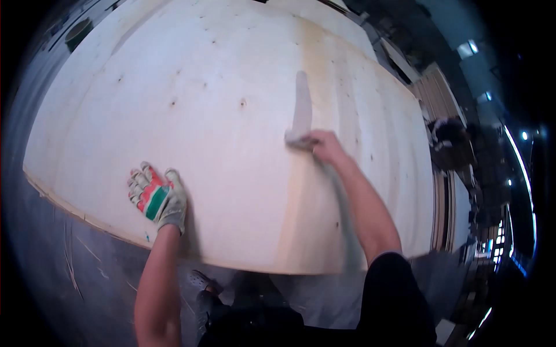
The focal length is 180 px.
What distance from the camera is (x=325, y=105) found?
0.62 meters

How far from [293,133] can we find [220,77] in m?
0.30

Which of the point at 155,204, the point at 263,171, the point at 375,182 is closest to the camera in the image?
the point at 155,204

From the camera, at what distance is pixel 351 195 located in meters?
0.38

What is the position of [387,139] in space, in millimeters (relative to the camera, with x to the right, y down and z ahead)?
(558, -166, 732)

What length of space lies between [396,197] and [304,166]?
0.57m

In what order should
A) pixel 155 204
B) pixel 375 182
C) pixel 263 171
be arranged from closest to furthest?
pixel 155 204 < pixel 263 171 < pixel 375 182

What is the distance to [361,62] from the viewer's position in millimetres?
832

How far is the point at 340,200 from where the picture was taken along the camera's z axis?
0.56 metres

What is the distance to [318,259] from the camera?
50.4 cm

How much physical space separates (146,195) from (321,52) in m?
0.93

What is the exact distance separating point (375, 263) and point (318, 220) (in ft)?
0.91

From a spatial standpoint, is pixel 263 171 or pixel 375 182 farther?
pixel 375 182

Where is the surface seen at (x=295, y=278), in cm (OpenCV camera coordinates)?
(18.7, 93.1, 137.6)

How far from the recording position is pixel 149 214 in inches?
13.66

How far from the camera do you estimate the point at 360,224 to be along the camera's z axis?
13.31 inches

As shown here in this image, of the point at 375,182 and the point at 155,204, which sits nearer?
the point at 155,204

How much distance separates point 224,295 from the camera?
1.07m

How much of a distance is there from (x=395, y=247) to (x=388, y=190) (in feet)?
1.64

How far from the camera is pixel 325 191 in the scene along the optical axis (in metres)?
0.55

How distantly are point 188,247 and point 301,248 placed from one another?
0.32 meters

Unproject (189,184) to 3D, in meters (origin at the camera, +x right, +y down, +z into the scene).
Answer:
(-0.218, 0.028, 0.421)
